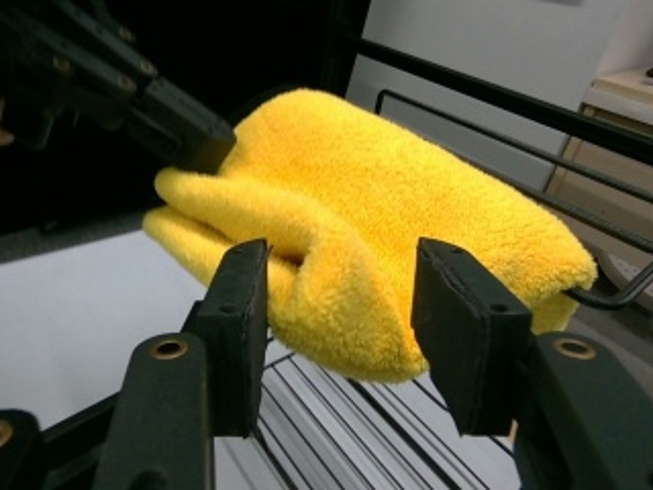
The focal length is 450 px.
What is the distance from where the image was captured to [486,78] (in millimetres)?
1346

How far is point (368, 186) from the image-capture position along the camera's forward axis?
16.4 cm

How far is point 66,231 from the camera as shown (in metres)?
1.523

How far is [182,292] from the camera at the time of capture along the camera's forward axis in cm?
48.4

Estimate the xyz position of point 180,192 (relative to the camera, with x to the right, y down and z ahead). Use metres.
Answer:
(-0.060, -0.021, 0.179)

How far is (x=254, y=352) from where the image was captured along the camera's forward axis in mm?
76

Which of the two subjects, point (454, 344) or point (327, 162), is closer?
point (454, 344)

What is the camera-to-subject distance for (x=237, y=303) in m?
0.074

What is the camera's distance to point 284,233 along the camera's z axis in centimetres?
15.1

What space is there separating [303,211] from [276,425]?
0.917 feet

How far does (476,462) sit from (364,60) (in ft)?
5.191

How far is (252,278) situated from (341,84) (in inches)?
61.53

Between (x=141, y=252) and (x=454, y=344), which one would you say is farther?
(x=141, y=252)

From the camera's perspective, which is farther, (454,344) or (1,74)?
(1,74)

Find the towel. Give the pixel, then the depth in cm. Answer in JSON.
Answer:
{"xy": [362, 192], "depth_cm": 16.4}

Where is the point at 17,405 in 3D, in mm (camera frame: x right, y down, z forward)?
(-253, 131, 348)

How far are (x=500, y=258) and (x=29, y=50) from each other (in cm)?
17.0

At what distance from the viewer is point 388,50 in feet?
4.157
